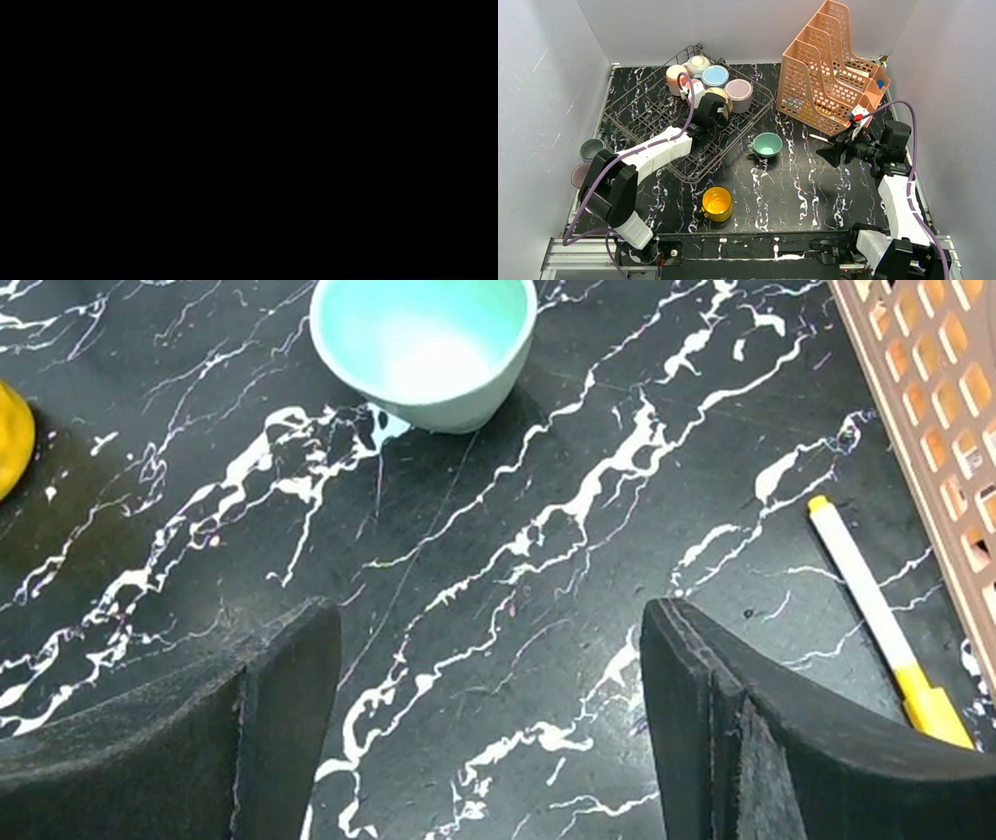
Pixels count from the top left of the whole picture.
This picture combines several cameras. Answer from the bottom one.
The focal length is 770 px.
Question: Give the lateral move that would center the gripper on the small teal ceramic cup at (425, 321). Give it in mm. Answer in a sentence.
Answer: The lateral move that lines the hand up with the small teal ceramic cup at (425, 321) is 37 mm to the left.

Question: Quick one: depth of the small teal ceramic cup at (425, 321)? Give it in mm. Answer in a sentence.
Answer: The small teal ceramic cup at (425, 321) appears at a camera distance of 348 mm.

